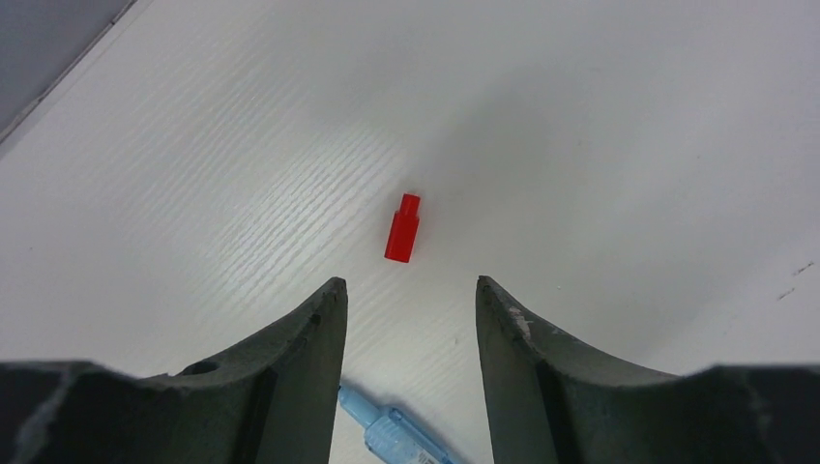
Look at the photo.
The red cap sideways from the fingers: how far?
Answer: Left: 3 mm.
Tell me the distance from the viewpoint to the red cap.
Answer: 208 mm.
